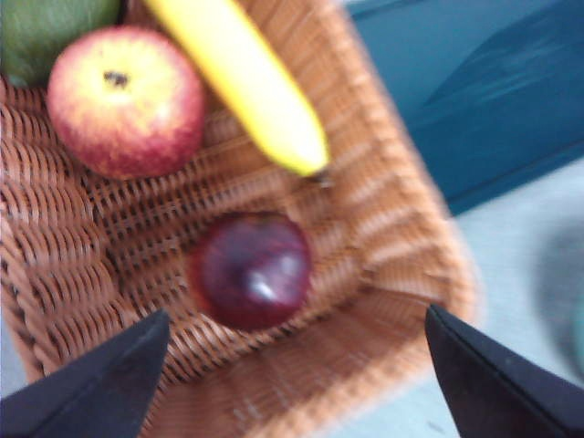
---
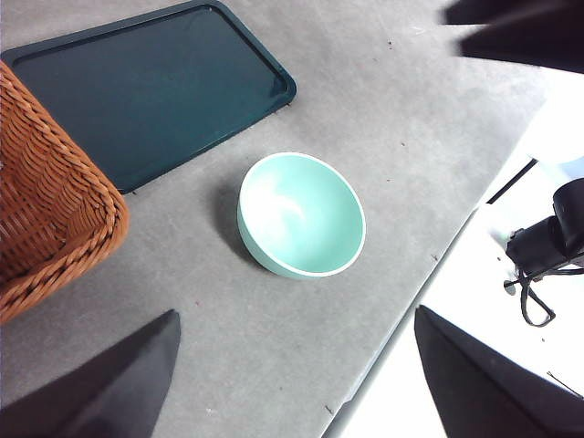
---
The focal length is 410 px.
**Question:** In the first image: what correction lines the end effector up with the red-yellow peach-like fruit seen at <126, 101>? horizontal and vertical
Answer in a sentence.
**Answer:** The sideways and vertical offset from the gripper's axis to the red-yellow peach-like fruit seen at <126, 101> is 74 mm to the left and 56 mm up.

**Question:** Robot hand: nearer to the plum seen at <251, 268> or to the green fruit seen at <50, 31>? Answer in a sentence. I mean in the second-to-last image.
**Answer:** In the comparison of the plum seen at <251, 268> and the green fruit seen at <50, 31>, the gripper's nearest is the plum.

